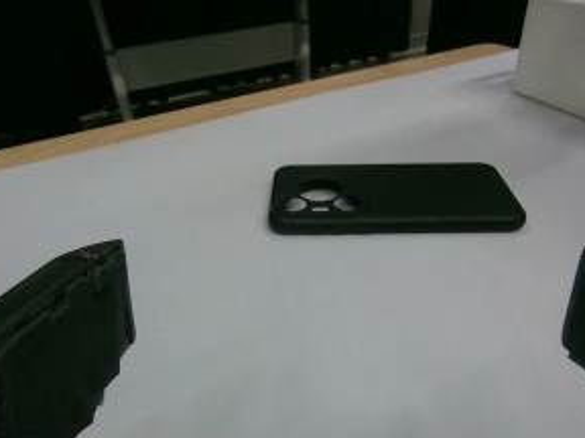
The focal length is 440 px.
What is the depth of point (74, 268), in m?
0.076
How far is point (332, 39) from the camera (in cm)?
243.6
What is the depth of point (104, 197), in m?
0.322
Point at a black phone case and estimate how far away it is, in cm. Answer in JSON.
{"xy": [362, 197], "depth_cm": 29.1}
